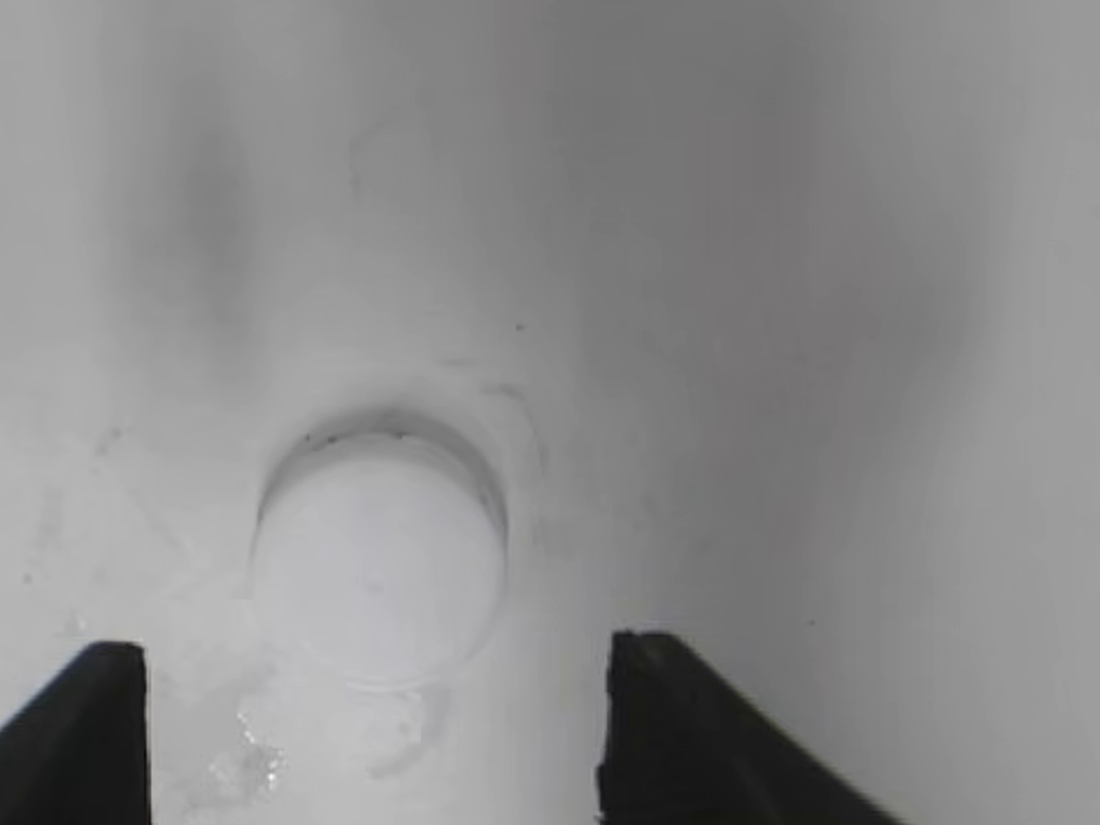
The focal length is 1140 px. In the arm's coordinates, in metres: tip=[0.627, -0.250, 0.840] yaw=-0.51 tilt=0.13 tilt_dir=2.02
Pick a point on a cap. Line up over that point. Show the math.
Cap: at (380, 551)
Spot straight below the gripper: (409, 547)
Offset right in the picture ≈ -0.004 m
Offset up in the picture ≈ -0.001 m
Picture right, in the arm's axes = (cos(yaw), sin(yaw)) = (cos(-0.51), sin(-0.51)) = (0.873, -0.488)
Picture up, in the arm's axes = (-sin(yaw), cos(yaw)) = (0.488, 0.873)
Move = offset right × picture right + offset up × picture up = -0.004 × (0.873, -0.488) + (-0.001) × (0.488, 0.873) = (-0.004, 0.001) m
Goal = tip + move = (0.627, -0.250) + (-0.004, 0.001) = (0.623, -0.249) m
Distance to move = √((-0.004)² + 0.001²) = 0.004 m
Lined up already (within 0.02 m)? 0.004 < 0.02, so yes
